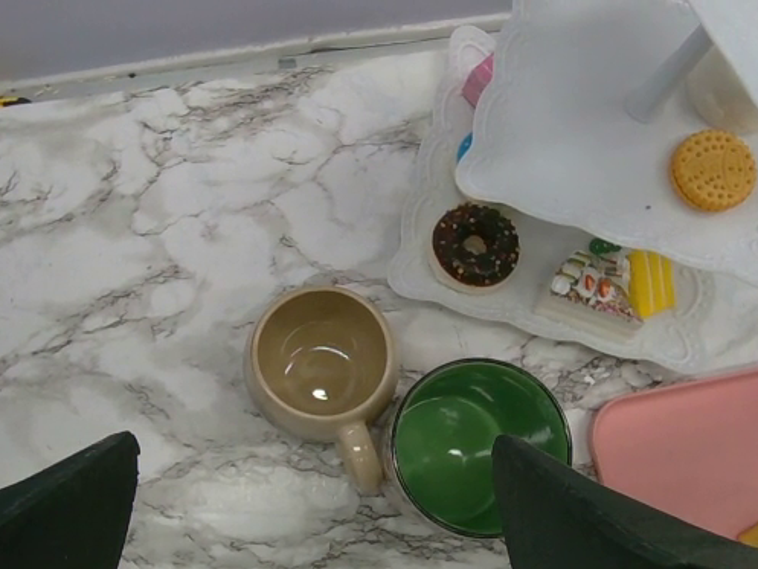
With respect to the picture, does the orange cookie at (713,165) head down or up to reach the beige mug at (321,356)?
=> down
The beige mug at (321,356) doesn't move. Which way, right or left, does the orange cookie at (713,165) need to travel in the image to reach it?
=> left
Can you tell me whether the chocolate donut at (476,241) is more than 700 mm from the gripper's fingertips in a straight line?
=> No
Does moving the gripper forward 300 mm result in the fingertips stopping short of the beige mug at (321,356)?
=> No
